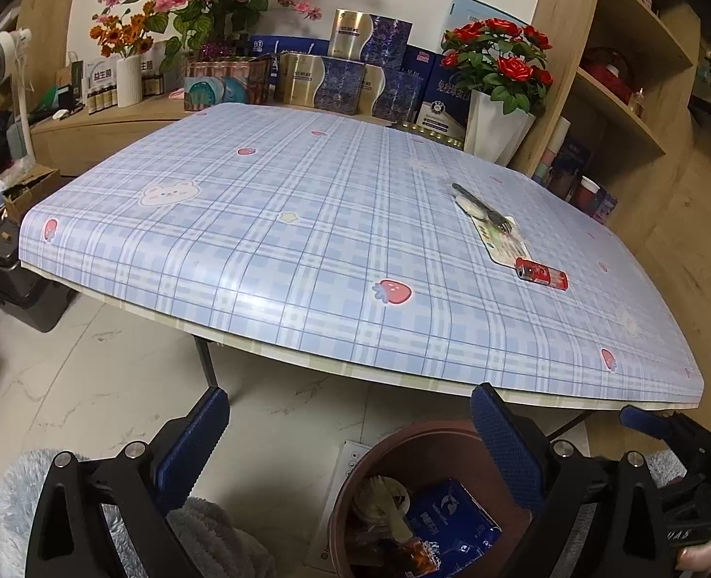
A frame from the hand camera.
Q1. Is a dark utensil in the frame?
A1. yes

Q2. Tell me which of the spot at (573, 133) and the table seen at (301, 249) is more distant from the lens.
A2. the spot at (573, 133)

Q3. quick q: the spot at (91, 248) farther from cam than the spot at (302, 512)?
A3. no

